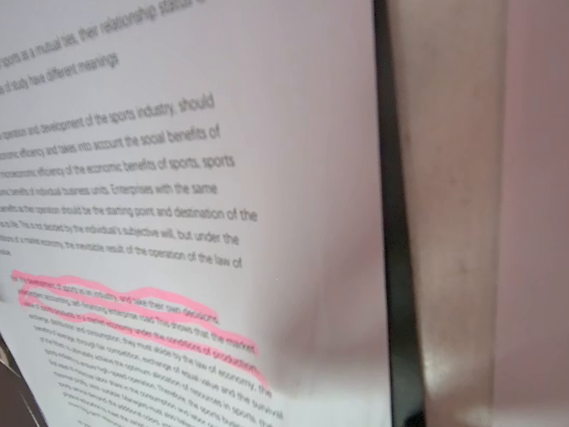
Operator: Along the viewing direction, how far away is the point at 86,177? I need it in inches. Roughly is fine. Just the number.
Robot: 5
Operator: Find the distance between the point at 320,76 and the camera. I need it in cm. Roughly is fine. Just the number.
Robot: 7
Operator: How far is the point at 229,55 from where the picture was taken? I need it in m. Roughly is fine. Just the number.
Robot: 0.08
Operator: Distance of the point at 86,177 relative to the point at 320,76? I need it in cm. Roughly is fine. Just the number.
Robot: 8
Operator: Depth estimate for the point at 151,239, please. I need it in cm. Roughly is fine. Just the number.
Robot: 11
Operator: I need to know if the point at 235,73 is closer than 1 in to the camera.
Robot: No.
